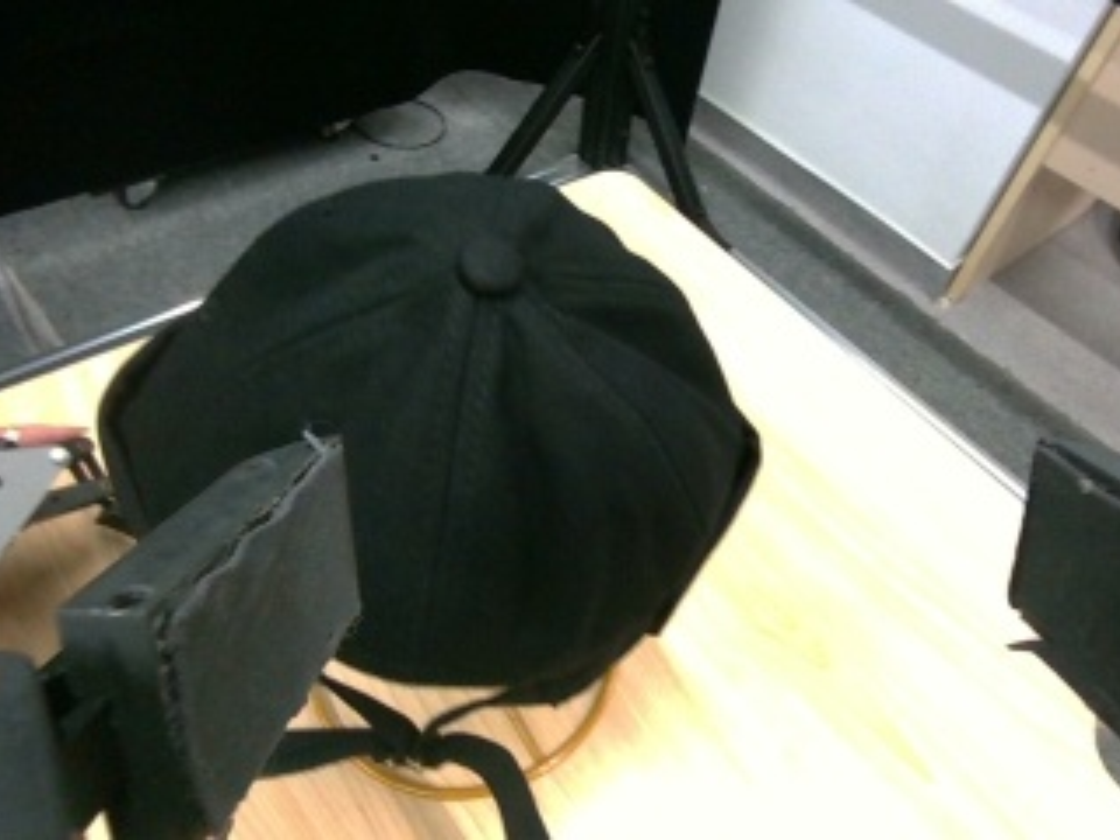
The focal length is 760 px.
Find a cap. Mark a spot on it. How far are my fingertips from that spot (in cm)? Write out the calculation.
Where the fingertips would meet: pixel (677, 477), depth ≈ 11.2 cm
Cap: pixel (435, 323), depth ≈ 18.2 cm
Forward = object depth - fingertip depth = 18.2 - 11.2 = 7.0 cm
Right of the fingertips ≈ -5.2 cm
Down from the fingertips ≈ -3.2 cm
Total distance = sqrt(forward^2 + right^2 + down^2) = sqrt(7.0^2 + (-5.2)^2 + (-3.2)^2) = 9.3 cm
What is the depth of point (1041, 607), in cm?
8.9
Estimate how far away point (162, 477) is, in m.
0.202
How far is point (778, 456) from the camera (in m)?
0.487
